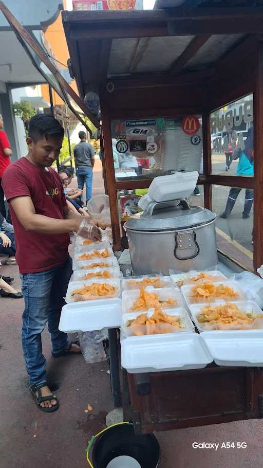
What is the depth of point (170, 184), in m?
2.164
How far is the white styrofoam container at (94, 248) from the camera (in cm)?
293.4
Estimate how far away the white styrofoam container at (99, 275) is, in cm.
224.6
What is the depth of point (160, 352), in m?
1.282
